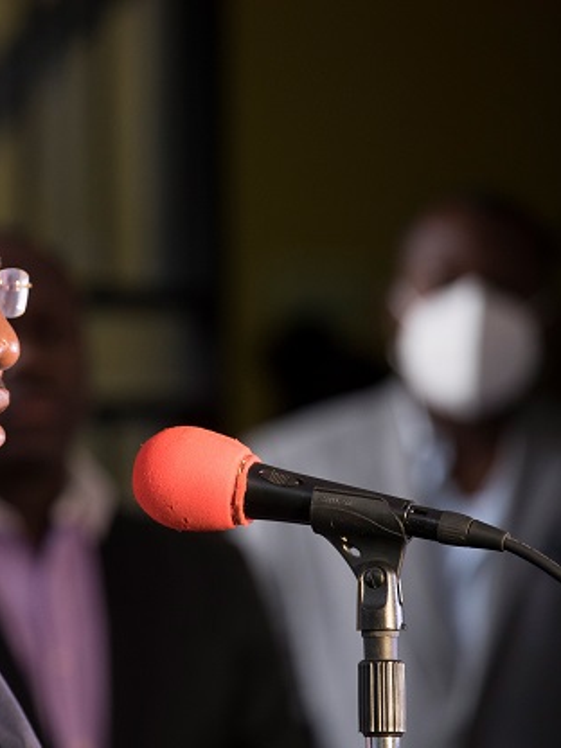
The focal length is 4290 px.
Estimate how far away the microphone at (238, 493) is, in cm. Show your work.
Edges: (142, 509), (502, 531)
Physical size across the view ≈ 32.9 cm
Apparent size = √((502 - 142)² + (531 - 509)²) = 361 px
Distance = focal length · physical size / apparent size = 4290 · 32.9 / 361 = 391.0 cm
